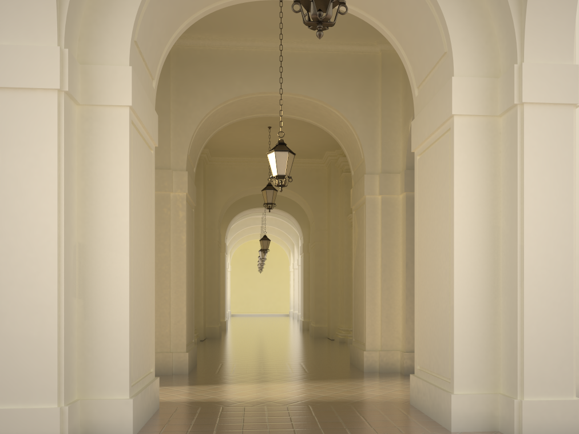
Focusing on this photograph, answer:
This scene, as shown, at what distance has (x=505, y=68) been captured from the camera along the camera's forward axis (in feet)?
19.5

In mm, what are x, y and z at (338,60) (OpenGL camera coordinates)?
(1000, 3104, -10743)

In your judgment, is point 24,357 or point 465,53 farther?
point 465,53

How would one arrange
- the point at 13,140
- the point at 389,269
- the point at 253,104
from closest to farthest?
the point at 13,140, the point at 389,269, the point at 253,104

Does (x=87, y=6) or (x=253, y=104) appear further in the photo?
(x=253, y=104)

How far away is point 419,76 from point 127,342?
5.07 m

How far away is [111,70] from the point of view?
18.6 feet

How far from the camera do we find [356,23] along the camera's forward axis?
999 centimetres

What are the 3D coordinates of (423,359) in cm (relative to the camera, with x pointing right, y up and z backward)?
(179, -189, -649)

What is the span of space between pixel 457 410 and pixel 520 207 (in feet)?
7.61

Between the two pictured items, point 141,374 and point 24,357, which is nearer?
point 24,357

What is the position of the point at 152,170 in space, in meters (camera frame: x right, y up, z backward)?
(-1.82, 0.60, -6.83)

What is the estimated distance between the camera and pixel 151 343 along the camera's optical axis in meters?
6.42

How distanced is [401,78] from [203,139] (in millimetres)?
4318

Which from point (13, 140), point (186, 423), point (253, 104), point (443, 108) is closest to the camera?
point (13, 140)

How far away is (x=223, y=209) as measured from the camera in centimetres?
1921

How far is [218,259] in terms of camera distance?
735 inches

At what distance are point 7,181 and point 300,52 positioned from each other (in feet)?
23.1

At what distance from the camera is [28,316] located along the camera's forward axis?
486cm

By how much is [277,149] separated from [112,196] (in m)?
3.62

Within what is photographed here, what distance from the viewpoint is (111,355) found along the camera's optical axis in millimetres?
5233

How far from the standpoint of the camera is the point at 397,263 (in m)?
10.1

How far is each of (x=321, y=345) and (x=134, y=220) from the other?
34.9 feet
